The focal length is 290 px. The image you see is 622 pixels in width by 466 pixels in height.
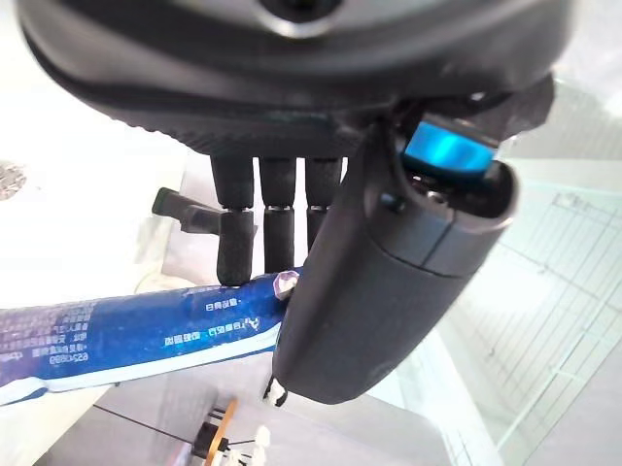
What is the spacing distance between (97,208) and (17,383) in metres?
0.445

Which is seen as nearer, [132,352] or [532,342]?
[132,352]

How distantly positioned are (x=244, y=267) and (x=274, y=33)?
9.2 centimetres

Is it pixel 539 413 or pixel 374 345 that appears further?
pixel 539 413

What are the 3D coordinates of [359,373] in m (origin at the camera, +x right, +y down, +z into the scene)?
(0.011, 0.030, 0.067)

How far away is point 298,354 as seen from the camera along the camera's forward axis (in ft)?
0.233

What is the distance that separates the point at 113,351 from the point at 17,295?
0.453m

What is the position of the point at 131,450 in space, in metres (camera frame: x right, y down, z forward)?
(-0.459, 0.538, 0.748)

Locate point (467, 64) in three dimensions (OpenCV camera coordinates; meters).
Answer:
(0.022, -0.024, 0.039)

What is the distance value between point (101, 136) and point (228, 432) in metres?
0.614

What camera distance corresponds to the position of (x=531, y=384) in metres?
0.657

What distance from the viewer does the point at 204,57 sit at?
0.135 ft

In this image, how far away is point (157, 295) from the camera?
9.5 centimetres

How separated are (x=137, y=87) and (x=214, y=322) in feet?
0.209

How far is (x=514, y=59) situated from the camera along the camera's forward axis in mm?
39

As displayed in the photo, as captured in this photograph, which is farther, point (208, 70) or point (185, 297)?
point (185, 297)

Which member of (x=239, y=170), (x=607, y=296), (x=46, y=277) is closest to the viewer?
(x=239, y=170)

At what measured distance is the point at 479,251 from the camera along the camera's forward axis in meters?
0.047

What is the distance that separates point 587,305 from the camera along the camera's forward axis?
23.56 inches

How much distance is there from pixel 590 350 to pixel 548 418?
192 mm

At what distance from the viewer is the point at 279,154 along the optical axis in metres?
0.080

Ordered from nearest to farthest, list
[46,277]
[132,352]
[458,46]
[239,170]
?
1. [458,46]
2. [132,352]
3. [239,170]
4. [46,277]

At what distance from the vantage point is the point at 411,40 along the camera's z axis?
3.7cm
